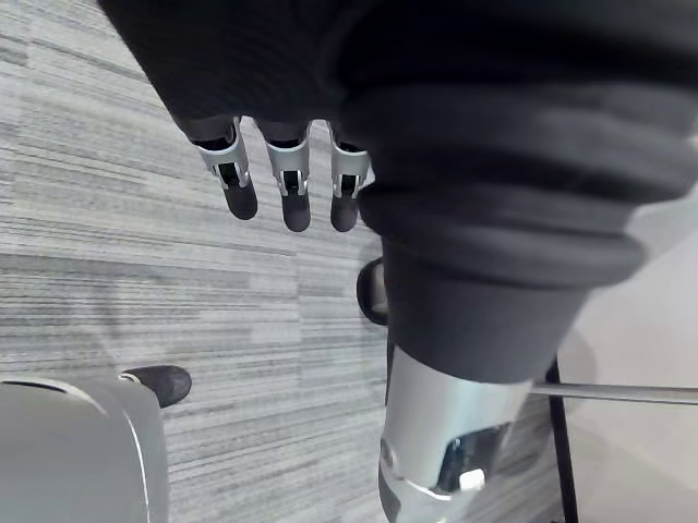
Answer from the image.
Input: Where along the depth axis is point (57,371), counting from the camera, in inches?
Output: 17.3 in
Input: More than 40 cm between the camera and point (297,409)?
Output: yep
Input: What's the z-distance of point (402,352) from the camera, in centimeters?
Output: 7.0 cm
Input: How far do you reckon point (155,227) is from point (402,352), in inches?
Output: 22.6 in
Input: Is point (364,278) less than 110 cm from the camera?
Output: yep
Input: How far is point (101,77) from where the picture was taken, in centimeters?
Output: 51.5 cm
